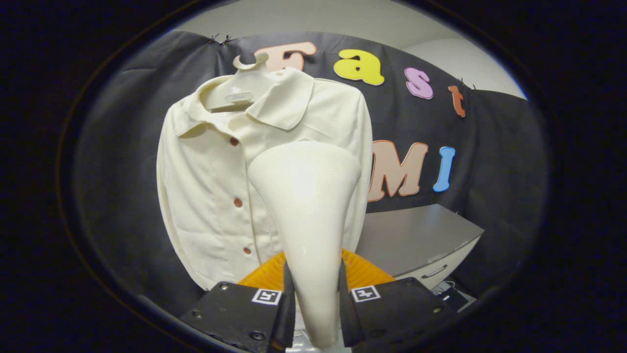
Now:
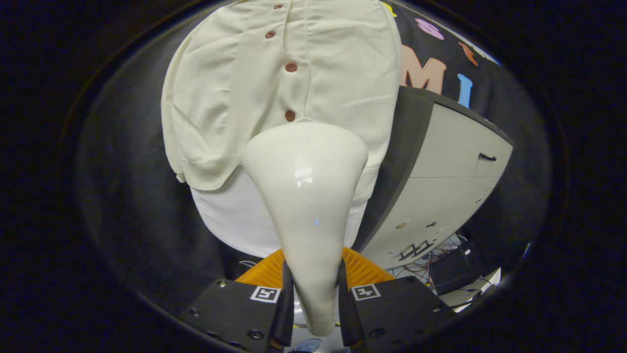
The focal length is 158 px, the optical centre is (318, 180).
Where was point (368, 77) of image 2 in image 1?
hidden
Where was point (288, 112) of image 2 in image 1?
hidden
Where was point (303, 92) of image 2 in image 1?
hidden
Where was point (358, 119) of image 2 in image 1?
hidden
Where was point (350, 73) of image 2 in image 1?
hidden
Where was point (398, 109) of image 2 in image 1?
hidden
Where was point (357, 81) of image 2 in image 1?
hidden
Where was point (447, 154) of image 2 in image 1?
hidden
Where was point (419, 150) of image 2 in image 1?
hidden
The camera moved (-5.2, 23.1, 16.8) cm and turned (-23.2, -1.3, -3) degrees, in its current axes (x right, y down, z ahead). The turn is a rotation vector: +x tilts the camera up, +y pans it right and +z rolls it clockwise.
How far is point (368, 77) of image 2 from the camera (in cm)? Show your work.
In image 1: hidden, so can't triangulate
Estimated depth ≈ 14.4 cm
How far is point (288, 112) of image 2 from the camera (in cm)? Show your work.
In image 1: hidden, so can't triangulate
Estimated depth ≈ 16.9 cm
